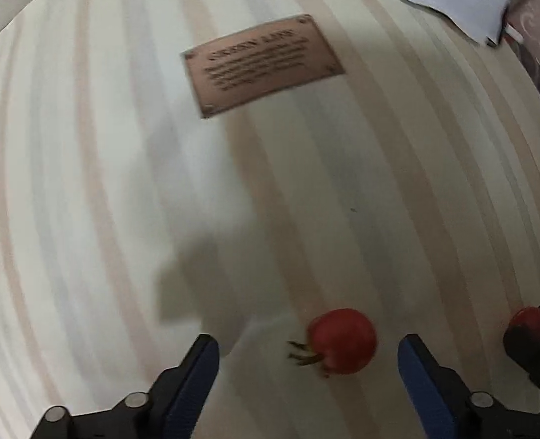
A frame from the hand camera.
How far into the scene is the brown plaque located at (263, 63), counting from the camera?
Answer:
Roughly 0.141m.
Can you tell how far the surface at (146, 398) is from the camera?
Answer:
About 0.070m.
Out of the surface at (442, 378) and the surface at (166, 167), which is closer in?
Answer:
the surface at (442, 378)
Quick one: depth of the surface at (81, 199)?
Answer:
Approximately 0.137m.
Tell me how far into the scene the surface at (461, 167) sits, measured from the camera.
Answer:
Maybe 0.128m.
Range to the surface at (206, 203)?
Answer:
The surface at (206, 203) sits about 0.132m away.
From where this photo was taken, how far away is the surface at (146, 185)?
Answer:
I'd say 0.135m.
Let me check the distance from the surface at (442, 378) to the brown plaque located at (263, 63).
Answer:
They're about 0.153m apart.
